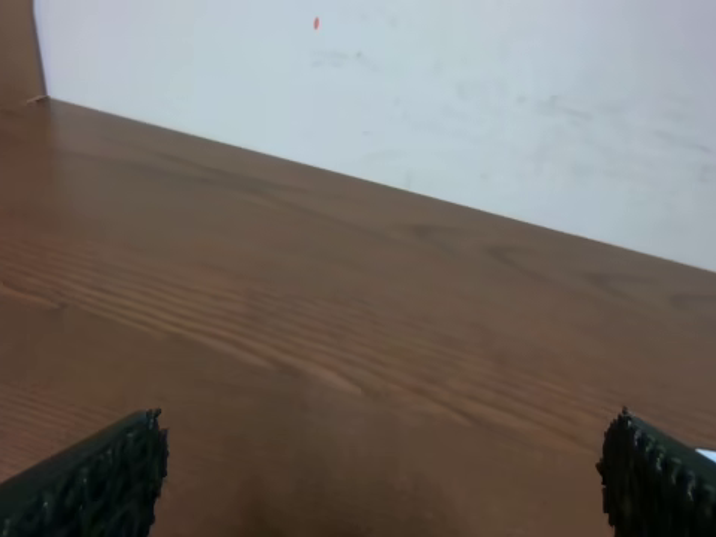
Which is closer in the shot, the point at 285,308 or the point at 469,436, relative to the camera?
the point at 469,436

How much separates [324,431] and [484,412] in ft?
0.360

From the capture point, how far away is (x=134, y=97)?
656 millimetres

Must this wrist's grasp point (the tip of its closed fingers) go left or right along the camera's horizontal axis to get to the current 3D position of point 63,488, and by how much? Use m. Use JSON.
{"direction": "left", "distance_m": 0.046}

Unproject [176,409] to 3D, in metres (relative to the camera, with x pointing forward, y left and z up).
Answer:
(0.290, 0.106, -0.083)

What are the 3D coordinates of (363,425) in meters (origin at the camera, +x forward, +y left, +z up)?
(0.301, -0.004, -0.098)

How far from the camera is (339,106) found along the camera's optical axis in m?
0.596

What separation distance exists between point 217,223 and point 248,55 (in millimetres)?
245

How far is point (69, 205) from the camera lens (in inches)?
18.06

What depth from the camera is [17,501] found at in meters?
0.063

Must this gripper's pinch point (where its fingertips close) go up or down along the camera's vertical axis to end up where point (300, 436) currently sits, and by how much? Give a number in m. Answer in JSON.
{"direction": "down", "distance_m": 0.065}

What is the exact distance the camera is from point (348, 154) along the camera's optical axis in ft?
2.044

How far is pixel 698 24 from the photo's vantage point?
464 mm

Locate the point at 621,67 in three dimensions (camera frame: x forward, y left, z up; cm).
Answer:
(49.9, -28.2, 21.6)

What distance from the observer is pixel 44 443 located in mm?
260

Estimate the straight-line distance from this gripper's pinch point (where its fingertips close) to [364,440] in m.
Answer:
0.208

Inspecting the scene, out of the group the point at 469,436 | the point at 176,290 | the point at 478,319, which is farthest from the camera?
the point at 478,319

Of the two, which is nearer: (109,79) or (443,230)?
(443,230)

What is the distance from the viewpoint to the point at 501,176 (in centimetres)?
58.9

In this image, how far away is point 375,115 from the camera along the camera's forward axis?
0.591 meters

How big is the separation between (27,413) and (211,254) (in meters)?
0.187

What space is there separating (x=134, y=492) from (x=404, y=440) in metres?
0.229

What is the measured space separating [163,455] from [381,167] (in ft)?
1.810

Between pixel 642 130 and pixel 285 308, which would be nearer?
pixel 285 308

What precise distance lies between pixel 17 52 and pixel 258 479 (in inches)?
25.63

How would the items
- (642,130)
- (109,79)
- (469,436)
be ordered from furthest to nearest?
(109,79) > (642,130) > (469,436)

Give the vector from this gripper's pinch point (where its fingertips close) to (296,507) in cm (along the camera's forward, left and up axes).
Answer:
(15.5, 3.7, -8.9)
